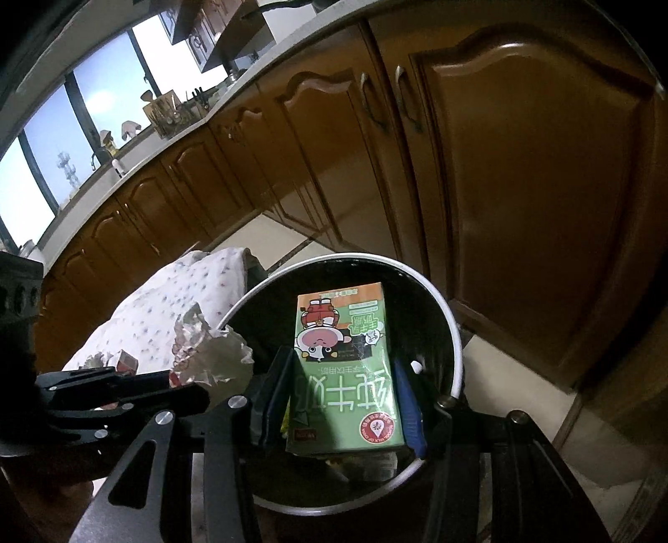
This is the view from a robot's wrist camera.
Input: Find the depth of the green milk carton @ [345, 372].
A: 5.0 cm
B: 10.8 cm
Output: B
Input: Find the depth of the spot at pixel [490, 301].
A: 49.1 cm
B: 14.1 cm
C: 26.3 cm
Output: A
Input: Find the depth of the spot at pixel [294, 268].
A: 39.5 cm
B: 66.9 cm
C: 13.8 cm
D: 23.4 cm
Output: D
Input: Find the depth of the spot at pixel [322, 237].
A: 383.9 cm
B: 53.0 cm
C: 102.6 cm
D: 198.5 cm
Output: C
Input: Find the depth of the wrapper @ [209, 355].
A: 12.5 cm
B: 27.1 cm
Output: A
